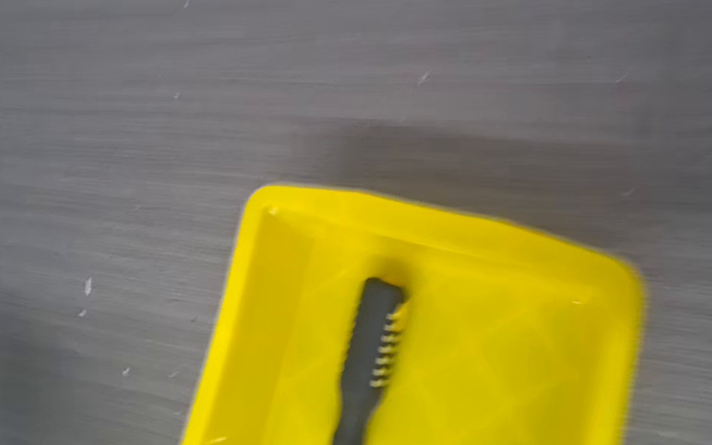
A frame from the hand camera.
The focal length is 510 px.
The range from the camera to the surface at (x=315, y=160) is 33.2 centimetres.
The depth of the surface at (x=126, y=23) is 41.5 centimetres.
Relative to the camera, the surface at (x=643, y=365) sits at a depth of 24.8 centimetres.
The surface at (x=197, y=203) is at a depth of 35.6 centimetres.
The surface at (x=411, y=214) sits 22.4 centimetres from the camera.
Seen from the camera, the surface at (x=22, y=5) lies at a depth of 46.4 centimetres.
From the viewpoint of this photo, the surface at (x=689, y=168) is 25.8 centimetres away.
